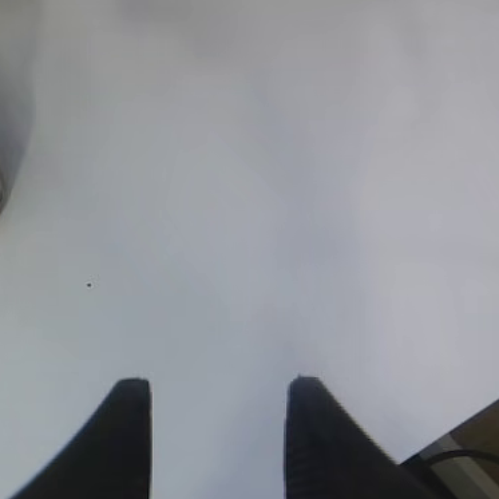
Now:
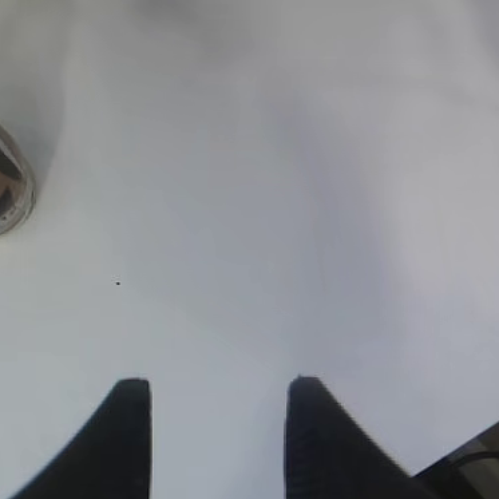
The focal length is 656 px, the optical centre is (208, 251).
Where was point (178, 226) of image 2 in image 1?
[151, 227]
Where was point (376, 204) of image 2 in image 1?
[348, 204]
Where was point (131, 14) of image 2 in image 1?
[103, 13]
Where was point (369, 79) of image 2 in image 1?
[341, 80]
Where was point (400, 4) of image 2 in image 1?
[371, 5]
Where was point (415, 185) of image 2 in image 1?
[386, 185]
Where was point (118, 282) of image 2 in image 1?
[90, 284]
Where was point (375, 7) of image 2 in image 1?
[346, 8]
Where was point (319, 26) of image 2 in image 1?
[291, 26]
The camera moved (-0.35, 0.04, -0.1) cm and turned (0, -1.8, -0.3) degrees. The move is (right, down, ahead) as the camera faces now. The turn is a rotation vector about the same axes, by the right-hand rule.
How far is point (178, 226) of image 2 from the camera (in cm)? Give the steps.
Same point in image 1: (151, 227)
Lens distortion: small
With the camera's turn undone = (151, 227) rotated by (0, 1.8, 0.3) degrees = (172, 227)
Disparity in x = 172 − 178 = -6 px, too small to triangulate
Depth by eye ≈ 40.0 cm
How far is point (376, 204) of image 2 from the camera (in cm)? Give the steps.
Same point in image 1: (348, 204)
Lens distortion: small
With the camera's turn undone = (348, 204) rotated by (0, 1.8, 0.3) degrees = (370, 204)
Disparity in x = 370 − 376 = -6 px, too small to triangulate
Depth by eye ≈ 42.1 cm
